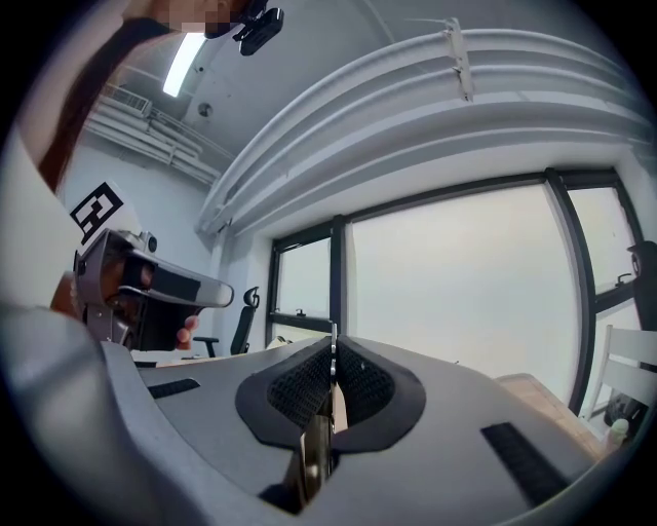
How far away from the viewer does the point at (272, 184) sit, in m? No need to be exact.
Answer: Maybe 1.13 m.
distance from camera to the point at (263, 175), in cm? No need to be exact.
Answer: Maybe 102 cm.
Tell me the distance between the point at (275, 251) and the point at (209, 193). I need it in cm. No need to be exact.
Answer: roughly 127 cm
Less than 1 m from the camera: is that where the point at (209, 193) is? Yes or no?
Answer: No.
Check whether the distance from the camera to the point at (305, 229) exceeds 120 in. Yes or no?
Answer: No.
